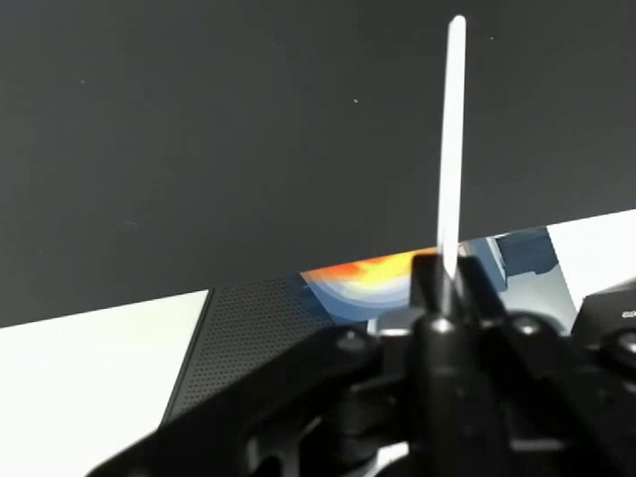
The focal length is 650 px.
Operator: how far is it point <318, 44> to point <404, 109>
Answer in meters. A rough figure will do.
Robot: 0.06m
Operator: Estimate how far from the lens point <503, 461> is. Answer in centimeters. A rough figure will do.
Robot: 8cm
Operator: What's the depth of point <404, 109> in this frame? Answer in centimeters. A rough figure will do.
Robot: 38cm
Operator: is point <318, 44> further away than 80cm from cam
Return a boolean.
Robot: False
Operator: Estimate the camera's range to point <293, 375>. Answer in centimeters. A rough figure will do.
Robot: 11cm
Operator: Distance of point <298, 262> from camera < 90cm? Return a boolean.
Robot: True
